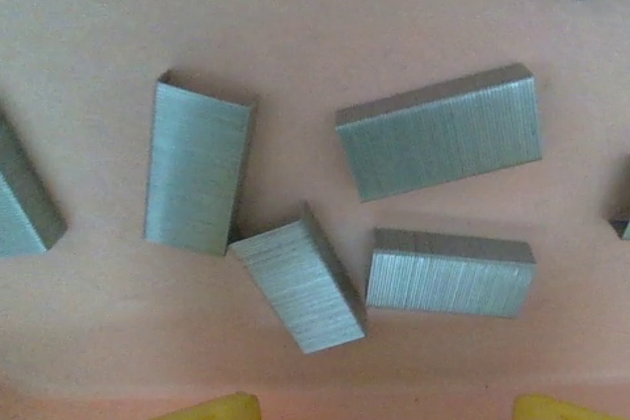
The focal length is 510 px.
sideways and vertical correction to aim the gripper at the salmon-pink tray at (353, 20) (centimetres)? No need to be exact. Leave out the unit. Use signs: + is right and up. (0, 7)
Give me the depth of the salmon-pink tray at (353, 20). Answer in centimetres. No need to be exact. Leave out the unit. 7
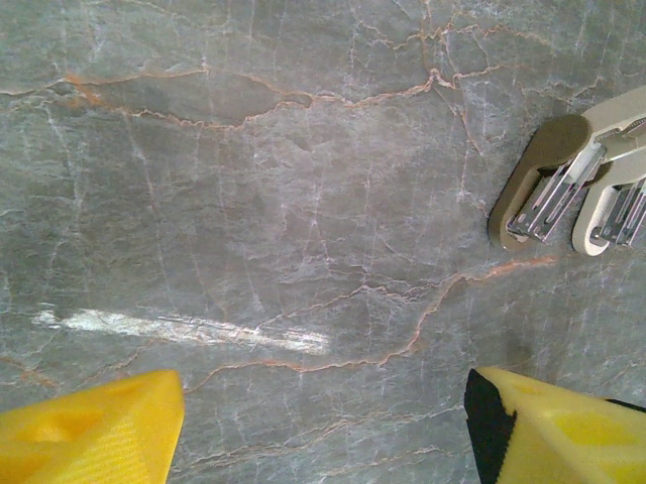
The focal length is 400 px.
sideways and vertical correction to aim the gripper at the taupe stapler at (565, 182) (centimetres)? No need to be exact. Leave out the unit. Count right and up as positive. (11, 2)
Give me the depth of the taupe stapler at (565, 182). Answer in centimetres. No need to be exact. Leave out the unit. 18
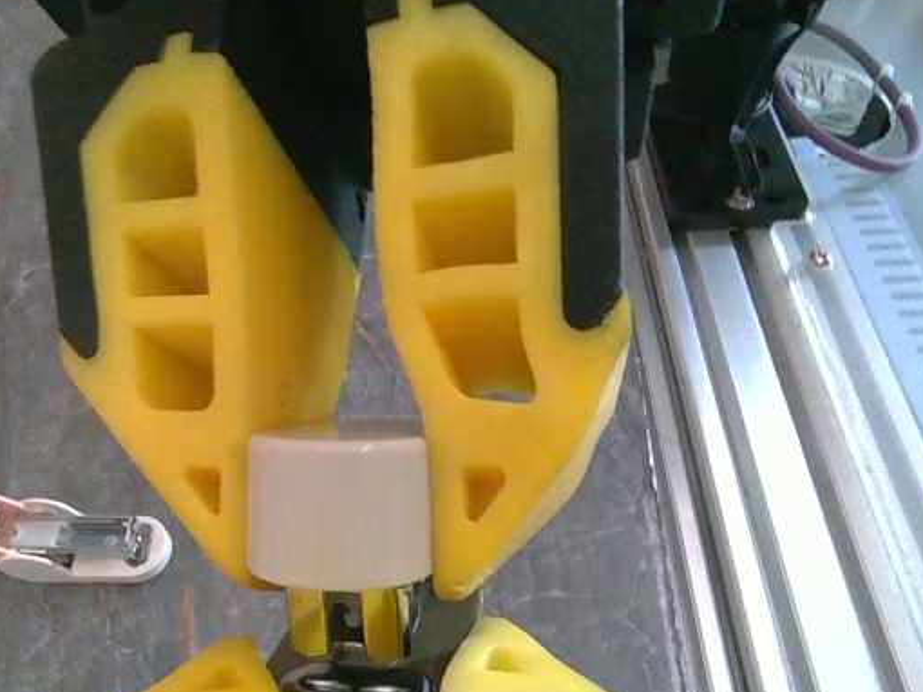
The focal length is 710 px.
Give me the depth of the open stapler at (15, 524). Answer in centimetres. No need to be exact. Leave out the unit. 29
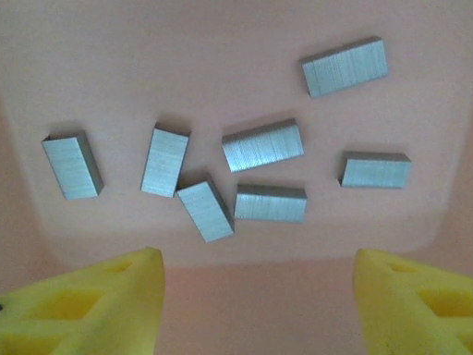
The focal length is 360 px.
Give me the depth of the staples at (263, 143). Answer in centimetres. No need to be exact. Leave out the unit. 13
